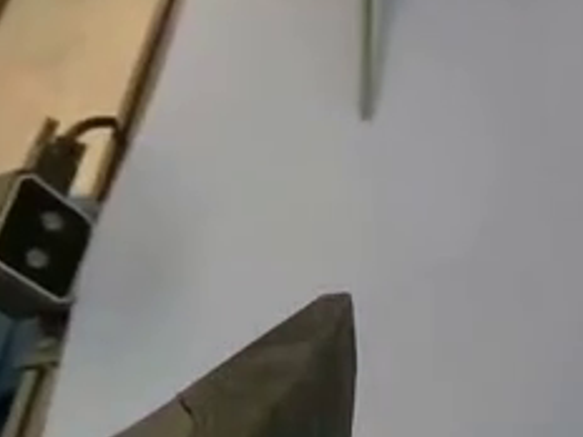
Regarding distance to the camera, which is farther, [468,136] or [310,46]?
[310,46]

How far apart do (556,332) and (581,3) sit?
0.492 feet

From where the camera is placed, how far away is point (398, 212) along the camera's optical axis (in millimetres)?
311

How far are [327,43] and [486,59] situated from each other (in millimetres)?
85

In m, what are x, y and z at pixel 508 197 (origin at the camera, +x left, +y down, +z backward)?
(-0.080, -0.008, -0.289)

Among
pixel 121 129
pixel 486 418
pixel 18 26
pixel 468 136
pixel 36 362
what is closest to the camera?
pixel 486 418

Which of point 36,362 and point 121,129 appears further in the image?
point 121,129

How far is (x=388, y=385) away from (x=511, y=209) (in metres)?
0.076

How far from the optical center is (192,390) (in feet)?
0.257

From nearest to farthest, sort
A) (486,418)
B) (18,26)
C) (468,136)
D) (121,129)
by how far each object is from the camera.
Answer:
1. (486,418)
2. (468,136)
3. (121,129)
4. (18,26)

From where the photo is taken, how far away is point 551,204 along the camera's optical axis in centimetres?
27.9

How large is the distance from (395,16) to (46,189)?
0.169 meters

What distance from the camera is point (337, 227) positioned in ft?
1.057

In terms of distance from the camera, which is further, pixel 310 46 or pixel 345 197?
pixel 310 46

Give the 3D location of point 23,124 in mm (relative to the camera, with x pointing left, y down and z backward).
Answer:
(612, -225, -2056)

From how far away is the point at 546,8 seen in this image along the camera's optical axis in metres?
0.331

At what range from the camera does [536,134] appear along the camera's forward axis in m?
0.299

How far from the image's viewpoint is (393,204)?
1.033ft

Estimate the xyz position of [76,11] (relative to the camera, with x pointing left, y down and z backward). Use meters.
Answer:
(0.549, -0.548, -2.264)

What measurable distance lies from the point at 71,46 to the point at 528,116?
200.2 centimetres

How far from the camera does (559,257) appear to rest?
0.873 feet

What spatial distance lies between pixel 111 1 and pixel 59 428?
6.608 ft

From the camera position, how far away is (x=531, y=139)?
299mm
